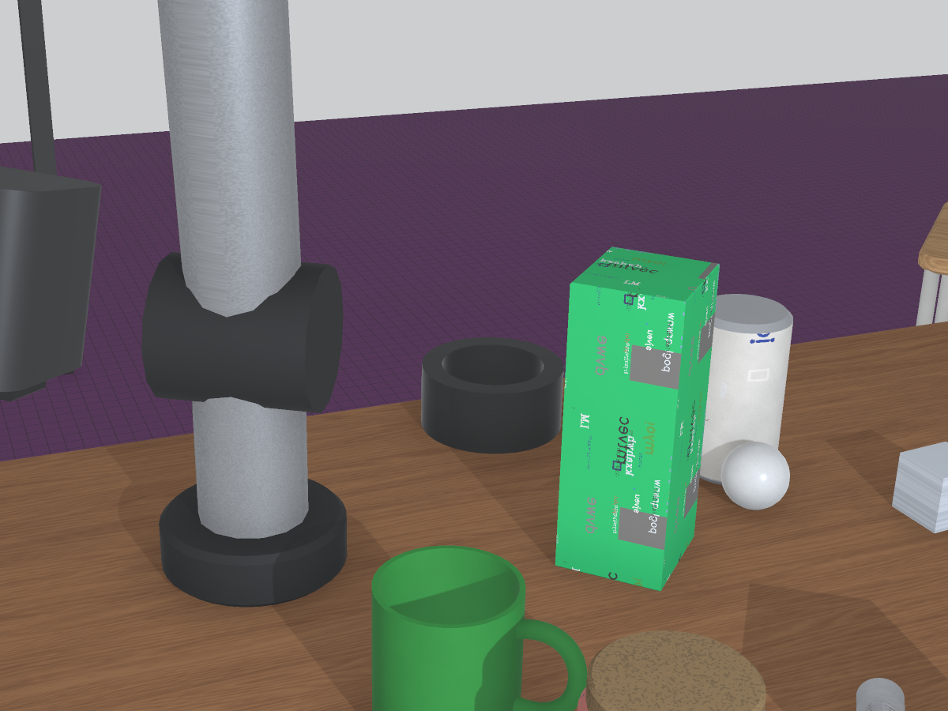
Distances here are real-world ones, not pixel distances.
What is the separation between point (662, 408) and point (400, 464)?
0.255 meters

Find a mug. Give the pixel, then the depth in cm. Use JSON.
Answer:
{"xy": [458, 652], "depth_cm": 71.3}

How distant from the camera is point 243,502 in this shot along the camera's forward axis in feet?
2.837

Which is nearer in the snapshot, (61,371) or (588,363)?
(61,371)

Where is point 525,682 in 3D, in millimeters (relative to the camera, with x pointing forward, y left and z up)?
(808, -29, -180)

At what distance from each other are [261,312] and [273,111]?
0.113 meters

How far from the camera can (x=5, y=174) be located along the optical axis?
0.407 m

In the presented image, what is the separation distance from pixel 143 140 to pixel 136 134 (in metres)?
0.082

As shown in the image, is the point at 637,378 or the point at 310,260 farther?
the point at 310,260

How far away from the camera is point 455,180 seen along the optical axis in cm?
466.4

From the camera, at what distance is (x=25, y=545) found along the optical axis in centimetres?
92.8

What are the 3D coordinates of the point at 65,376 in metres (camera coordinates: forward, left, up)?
(3.193, 0.891, -0.046)

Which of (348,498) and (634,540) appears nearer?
(634,540)

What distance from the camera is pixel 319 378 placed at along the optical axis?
84.7 cm

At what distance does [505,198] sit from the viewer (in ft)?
14.749

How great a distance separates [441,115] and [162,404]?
2627 mm

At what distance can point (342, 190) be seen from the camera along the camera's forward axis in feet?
14.863

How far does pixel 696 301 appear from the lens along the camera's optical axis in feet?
2.772
